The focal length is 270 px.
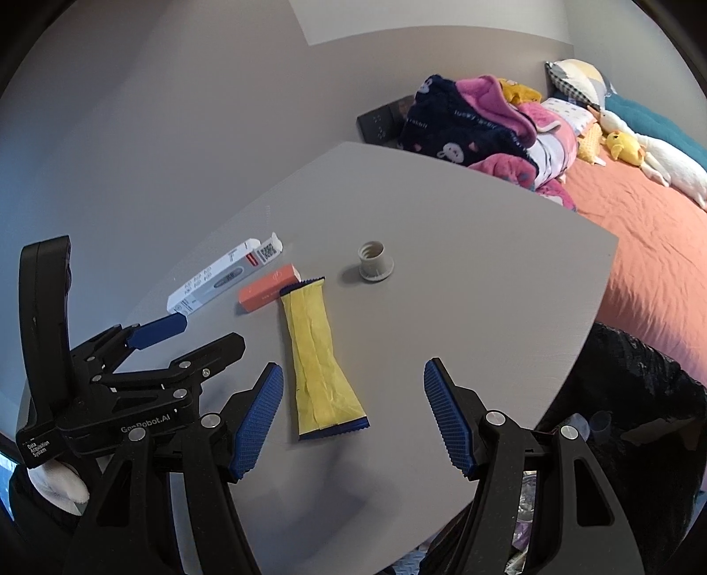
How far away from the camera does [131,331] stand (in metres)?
0.17

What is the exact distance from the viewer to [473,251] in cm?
23.4

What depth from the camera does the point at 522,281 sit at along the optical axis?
0.658 ft

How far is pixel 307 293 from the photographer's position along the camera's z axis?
239 mm

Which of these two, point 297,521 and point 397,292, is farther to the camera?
point 397,292

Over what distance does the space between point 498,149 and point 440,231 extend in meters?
0.27

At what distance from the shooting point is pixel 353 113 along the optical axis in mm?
455

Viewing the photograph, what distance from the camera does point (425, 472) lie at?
14.4cm

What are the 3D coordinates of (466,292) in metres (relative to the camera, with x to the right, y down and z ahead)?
(0.094, -0.005, 0.213)

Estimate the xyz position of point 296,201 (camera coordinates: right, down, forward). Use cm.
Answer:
(-8.7, -14.5, 38.4)

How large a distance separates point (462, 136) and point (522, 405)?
454 mm

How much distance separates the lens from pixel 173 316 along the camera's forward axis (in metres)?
0.20

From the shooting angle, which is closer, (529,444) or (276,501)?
(529,444)

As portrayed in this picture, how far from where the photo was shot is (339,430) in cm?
16.3

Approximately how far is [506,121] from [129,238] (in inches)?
26.66

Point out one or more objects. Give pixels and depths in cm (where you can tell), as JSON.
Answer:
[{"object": "long white thermometer box", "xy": [220, 276], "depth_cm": 29.4}, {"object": "small orange box", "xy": [267, 288], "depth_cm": 25.9}, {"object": "black bag", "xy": [640, 398]}, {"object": "grey screw cap", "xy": [374, 261], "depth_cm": 23.1}, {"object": "orange cover", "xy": [653, 230]}, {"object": "grey table", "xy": [486, 247], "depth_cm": 23.3}]

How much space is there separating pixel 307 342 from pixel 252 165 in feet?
1.17

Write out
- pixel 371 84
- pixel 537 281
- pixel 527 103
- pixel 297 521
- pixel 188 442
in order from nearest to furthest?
1. pixel 188 442
2. pixel 297 521
3. pixel 537 281
4. pixel 371 84
5. pixel 527 103
